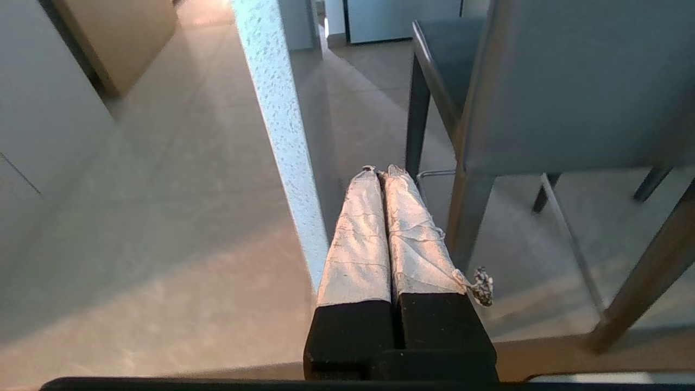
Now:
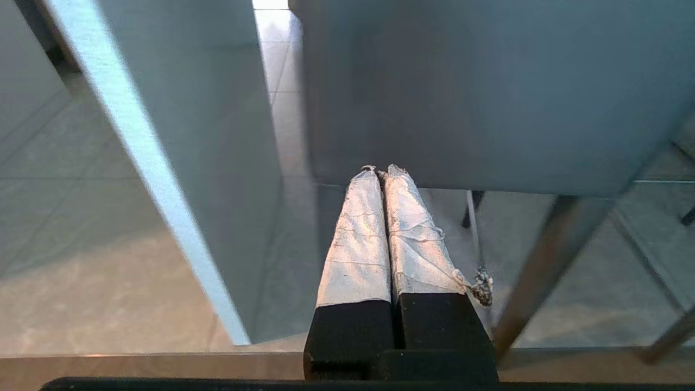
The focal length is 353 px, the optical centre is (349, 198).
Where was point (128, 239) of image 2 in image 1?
[203, 255]
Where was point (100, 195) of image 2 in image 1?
[165, 215]
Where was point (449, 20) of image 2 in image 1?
out of view
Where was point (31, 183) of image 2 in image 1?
[96, 209]
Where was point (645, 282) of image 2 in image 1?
out of view
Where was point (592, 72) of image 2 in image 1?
out of view
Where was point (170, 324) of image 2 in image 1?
[265, 336]
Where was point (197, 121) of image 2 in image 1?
[319, 128]
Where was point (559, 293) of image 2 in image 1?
hidden
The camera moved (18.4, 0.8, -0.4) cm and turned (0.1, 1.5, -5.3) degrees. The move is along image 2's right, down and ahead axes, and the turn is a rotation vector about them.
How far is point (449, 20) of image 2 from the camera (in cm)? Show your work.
Match in image 1: out of view, so can't triangulate
Depth by eye ~ 28.4 cm
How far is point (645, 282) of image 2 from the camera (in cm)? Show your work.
Match in image 1: out of view, so can't triangulate
Depth by eye ~ 97.2 cm
